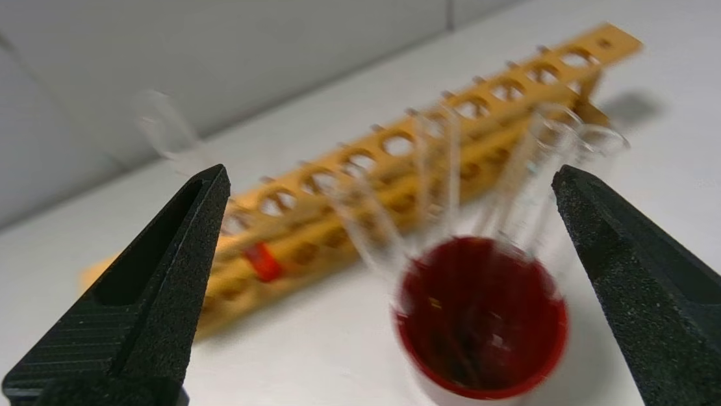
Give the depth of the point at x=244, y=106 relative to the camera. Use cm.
It's about 45.3 centimetres away.
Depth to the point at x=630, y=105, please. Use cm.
The depth is 37.7 centimetres.
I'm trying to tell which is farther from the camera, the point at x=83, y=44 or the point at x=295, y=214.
The point at x=83, y=44 is more distant.
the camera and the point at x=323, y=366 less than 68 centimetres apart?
Yes.
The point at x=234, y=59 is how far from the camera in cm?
It's about 41.2 centimetres away.
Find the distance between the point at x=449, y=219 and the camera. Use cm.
The point at x=449, y=219 sits about 33.5 centimetres away.
